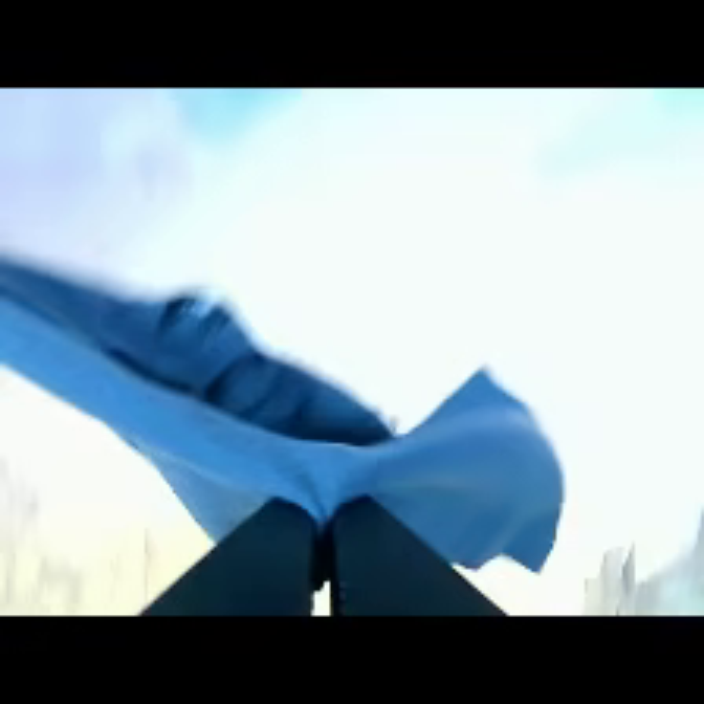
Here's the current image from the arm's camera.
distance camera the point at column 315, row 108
586 mm

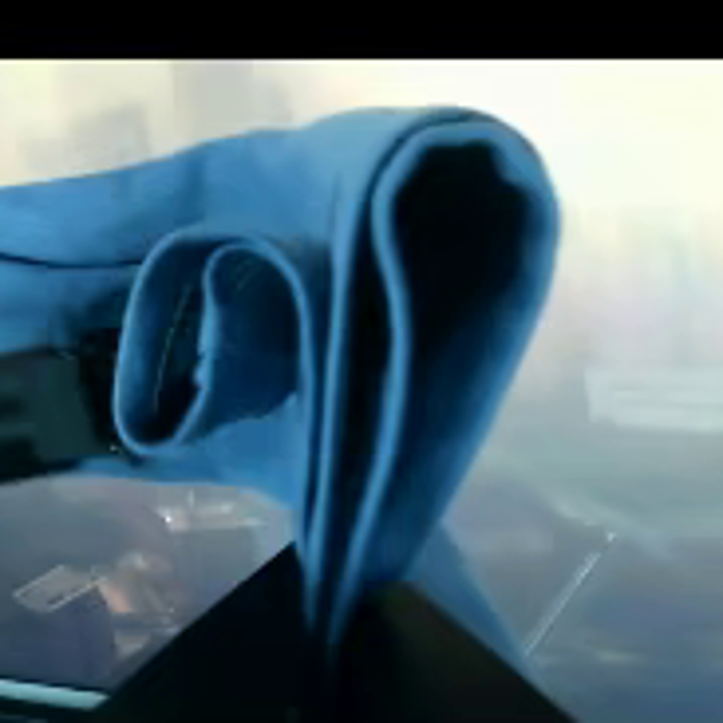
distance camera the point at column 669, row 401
381 mm

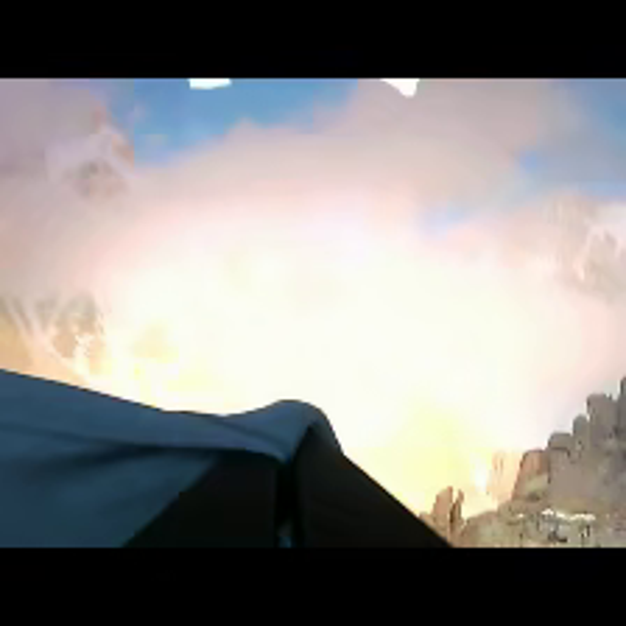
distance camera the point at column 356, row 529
104 mm

